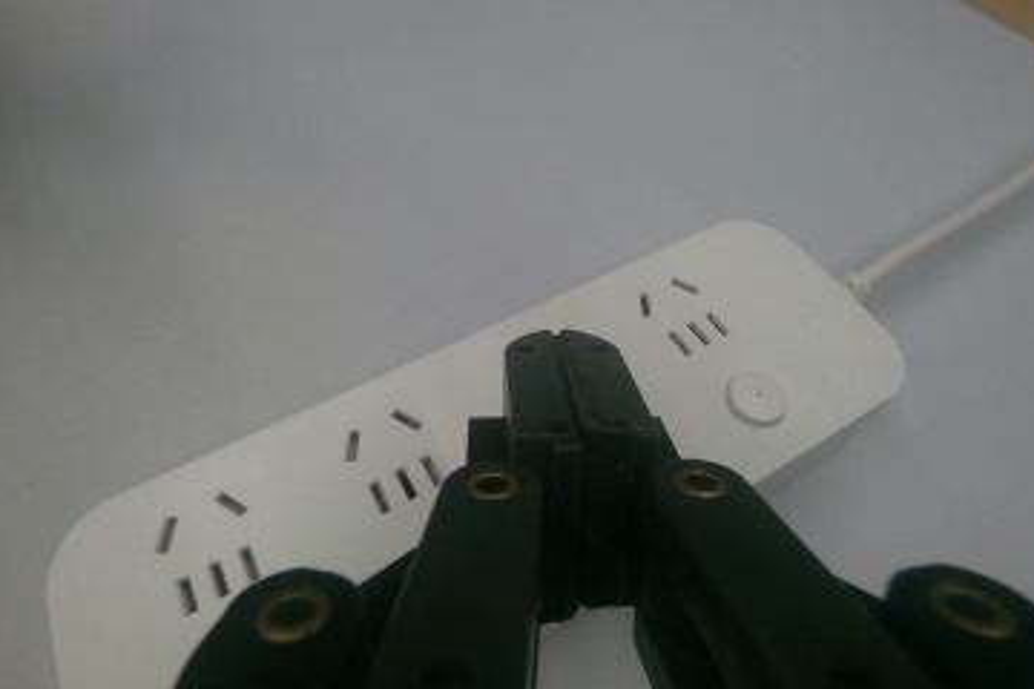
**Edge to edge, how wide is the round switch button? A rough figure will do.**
14 millimetres

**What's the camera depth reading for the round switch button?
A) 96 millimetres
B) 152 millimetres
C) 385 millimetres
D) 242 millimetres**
B)

